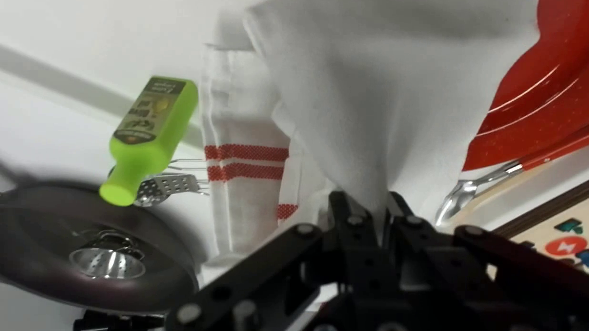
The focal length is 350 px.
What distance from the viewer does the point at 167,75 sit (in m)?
0.29

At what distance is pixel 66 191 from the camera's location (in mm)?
398

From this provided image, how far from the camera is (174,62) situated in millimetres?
284

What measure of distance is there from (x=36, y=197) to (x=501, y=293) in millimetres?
441

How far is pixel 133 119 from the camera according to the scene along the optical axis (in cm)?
25.2

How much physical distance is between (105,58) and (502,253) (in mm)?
303

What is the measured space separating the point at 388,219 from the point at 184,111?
0.20m

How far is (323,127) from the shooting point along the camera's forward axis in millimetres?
153

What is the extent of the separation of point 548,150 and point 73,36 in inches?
15.90

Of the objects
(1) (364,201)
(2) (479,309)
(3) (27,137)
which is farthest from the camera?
(3) (27,137)

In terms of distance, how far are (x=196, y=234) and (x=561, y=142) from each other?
43.3 centimetres

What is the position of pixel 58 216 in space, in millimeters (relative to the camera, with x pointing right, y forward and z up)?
(-316, 471, -69)

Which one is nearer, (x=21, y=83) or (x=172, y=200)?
(x=21, y=83)

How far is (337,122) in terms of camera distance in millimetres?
153

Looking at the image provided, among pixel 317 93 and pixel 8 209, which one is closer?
pixel 317 93

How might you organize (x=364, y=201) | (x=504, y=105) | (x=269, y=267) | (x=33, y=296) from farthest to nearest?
(x=33, y=296) > (x=504, y=105) > (x=364, y=201) > (x=269, y=267)

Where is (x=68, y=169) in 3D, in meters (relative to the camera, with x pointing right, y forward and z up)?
(-0.258, 0.402, -0.005)

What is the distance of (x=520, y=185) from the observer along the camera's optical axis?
33.9 centimetres

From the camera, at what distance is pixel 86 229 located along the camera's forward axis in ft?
1.60

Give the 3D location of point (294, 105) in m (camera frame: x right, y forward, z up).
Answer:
(0.000, 0.155, 0.026)

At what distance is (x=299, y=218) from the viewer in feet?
0.54
